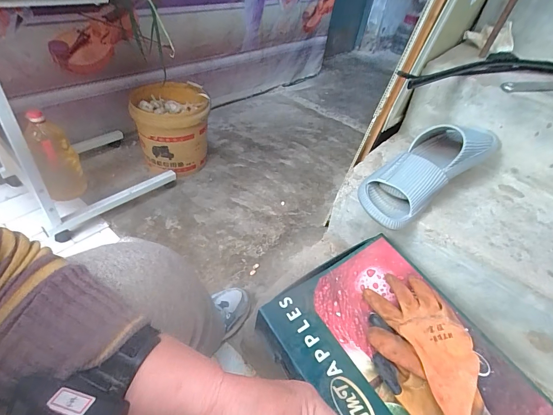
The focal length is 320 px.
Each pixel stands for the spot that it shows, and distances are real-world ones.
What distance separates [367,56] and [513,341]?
2108 mm

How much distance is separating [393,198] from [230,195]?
25.83 inches

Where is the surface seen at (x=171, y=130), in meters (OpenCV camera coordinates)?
(-0.328, -0.242, 1.010)

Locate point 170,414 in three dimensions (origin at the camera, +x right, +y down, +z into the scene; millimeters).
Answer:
(-74, 144, 226)

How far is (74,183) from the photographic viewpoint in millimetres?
1004

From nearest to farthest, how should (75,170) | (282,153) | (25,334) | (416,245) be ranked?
(25,334) → (416,245) → (75,170) → (282,153)

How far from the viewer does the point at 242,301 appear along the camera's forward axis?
759 millimetres

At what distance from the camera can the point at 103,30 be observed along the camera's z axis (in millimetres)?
1013

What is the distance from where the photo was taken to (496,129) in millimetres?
638

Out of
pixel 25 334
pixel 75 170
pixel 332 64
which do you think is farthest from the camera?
pixel 332 64

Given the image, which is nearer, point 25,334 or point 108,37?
point 25,334

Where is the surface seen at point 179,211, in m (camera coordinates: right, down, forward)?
(-0.308, 0.012, 1.029)

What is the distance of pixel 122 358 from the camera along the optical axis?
232mm

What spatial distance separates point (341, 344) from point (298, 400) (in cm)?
26.6

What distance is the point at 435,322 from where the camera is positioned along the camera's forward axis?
46.9 cm

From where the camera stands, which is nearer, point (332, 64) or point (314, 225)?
point (314, 225)

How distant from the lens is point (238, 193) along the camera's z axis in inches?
44.30

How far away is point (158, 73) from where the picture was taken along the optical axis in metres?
1.153

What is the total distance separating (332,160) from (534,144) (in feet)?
2.492

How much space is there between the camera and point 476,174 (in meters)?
0.664

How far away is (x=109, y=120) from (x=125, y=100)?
11.8 cm

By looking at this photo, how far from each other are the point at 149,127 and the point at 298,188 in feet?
1.751

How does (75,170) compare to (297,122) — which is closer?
(75,170)
